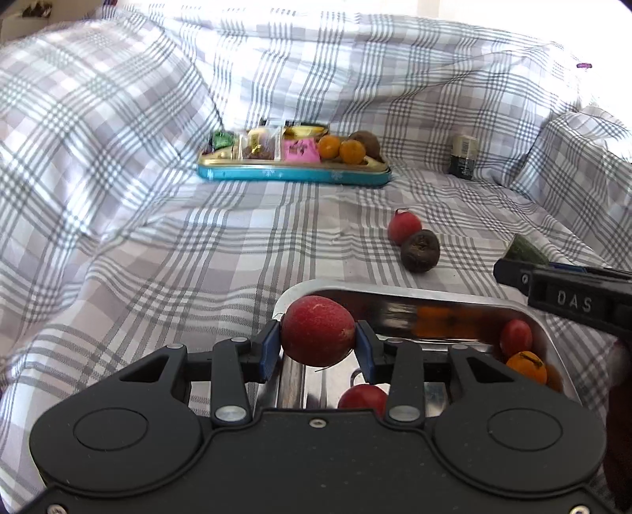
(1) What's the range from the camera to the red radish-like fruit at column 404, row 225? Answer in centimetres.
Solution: About 29.4 cm.
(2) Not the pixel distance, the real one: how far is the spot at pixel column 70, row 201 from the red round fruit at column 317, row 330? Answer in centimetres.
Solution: About 33.3 cm.
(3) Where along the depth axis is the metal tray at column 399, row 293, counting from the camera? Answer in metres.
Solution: About 0.225 m.
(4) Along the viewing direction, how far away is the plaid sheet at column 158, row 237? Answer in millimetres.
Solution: About 269 mm.
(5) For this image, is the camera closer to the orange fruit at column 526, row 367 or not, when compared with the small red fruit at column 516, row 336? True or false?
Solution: True.
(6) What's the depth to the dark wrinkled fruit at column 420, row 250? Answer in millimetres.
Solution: About 268 mm.
